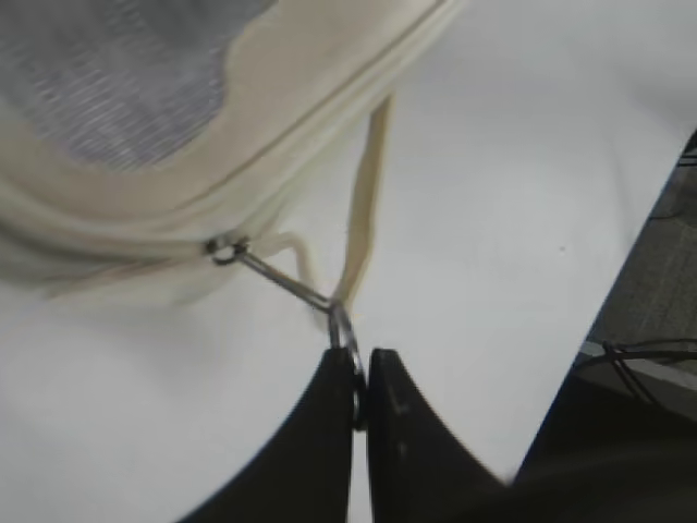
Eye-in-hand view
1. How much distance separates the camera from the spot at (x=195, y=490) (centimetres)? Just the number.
22
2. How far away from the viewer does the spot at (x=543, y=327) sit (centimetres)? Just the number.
27
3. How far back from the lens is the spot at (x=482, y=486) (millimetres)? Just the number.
70
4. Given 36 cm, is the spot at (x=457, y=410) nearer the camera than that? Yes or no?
yes
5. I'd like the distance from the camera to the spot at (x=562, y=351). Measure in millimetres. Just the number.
267
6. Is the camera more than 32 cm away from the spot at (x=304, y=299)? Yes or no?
no
